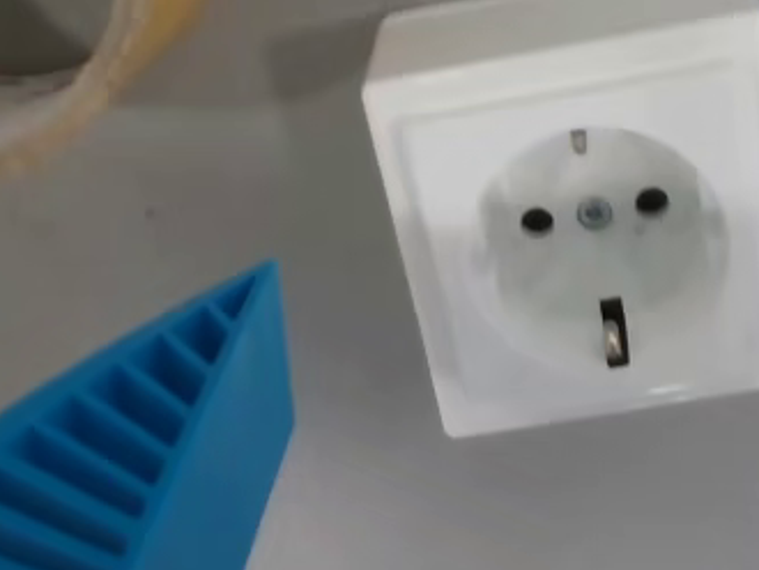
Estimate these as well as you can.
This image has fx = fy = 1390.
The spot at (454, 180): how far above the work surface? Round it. 0.05 m
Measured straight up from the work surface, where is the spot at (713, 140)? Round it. 0.05 m
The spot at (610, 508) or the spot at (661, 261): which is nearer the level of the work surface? the spot at (610, 508)
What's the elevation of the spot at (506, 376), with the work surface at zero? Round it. 0.05 m
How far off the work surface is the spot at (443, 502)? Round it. 0.00 m
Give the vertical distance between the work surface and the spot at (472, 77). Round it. 0.04 m
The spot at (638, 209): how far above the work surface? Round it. 0.03 m
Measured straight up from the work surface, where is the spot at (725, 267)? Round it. 0.05 m
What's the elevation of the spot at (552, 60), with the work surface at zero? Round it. 0.04 m
